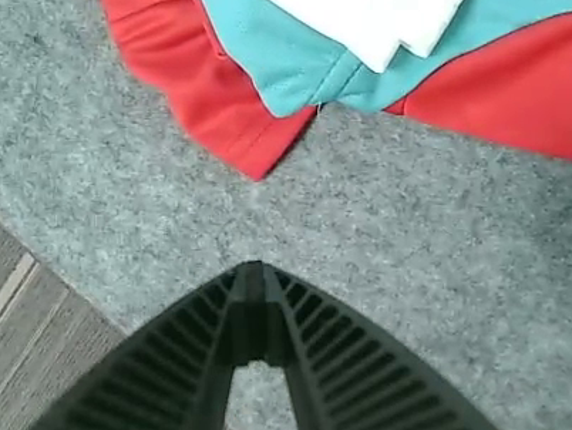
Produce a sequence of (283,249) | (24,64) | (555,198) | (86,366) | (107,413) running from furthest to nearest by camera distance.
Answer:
(86,366) > (24,64) > (283,249) > (555,198) > (107,413)

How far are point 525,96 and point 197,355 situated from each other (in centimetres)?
16.5

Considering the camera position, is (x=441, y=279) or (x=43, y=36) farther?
(x=43, y=36)

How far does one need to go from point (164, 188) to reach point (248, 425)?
0.103m

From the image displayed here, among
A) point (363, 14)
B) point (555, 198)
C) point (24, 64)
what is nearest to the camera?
point (363, 14)

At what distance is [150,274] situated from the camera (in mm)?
275

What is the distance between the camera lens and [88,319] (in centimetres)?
108.1

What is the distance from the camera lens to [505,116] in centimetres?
22.4

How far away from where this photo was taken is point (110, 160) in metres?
0.275

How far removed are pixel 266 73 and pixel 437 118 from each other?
2.56 inches

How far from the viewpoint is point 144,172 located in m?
0.271

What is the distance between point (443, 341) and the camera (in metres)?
0.242

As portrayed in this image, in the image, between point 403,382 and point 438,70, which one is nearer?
point 403,382

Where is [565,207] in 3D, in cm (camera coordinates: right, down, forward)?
(9.9, -0.3, 22.5)

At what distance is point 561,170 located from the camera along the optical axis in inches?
8.82

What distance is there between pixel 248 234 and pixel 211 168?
3.1 centimetres

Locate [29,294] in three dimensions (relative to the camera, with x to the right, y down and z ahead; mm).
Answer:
(-430, 131, 1102)

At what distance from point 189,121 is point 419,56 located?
0.093 metres

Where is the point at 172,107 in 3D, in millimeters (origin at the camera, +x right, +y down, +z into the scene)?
(-45, -42, 252)

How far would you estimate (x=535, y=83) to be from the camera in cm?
22.0

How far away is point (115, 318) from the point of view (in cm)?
28.2

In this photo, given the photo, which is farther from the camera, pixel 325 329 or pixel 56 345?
pixel 56 345
